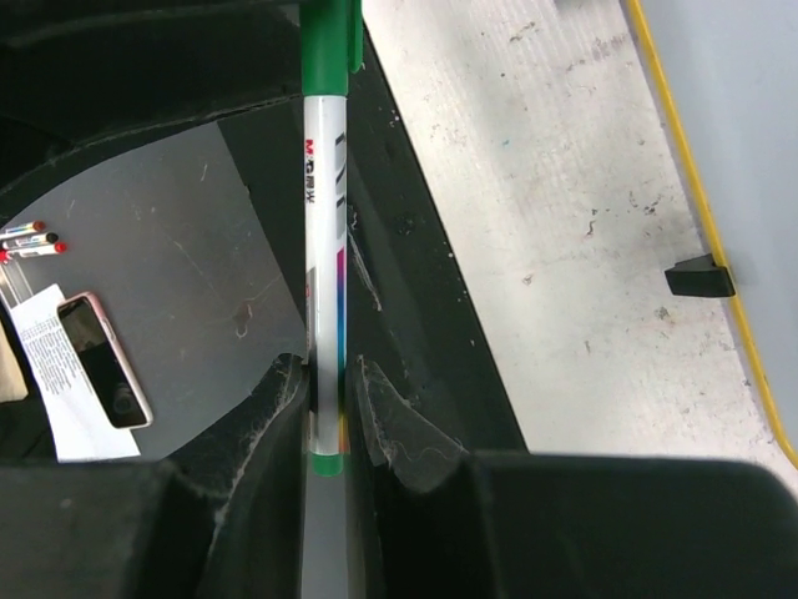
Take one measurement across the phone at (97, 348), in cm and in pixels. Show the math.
Actual size ~ 15.7 cm
Opposite edges: (72, 297), (136, 426)
Size in pixels = sqrt((136 - 72)**2 + (426 - 297)**2) = 144 px
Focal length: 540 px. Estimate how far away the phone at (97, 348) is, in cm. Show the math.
Distance = focal length * actual size / size in pixels = 540 * 15.7 / 144 = 58.9 cm
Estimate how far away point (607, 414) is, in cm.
31.2
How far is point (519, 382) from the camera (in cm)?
33.6
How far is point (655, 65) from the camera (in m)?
0.225
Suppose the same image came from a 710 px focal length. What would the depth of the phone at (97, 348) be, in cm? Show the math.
Distance = focal length * actual size / size in pixels = 710 * 15.7 / 144 = 77.4 cm
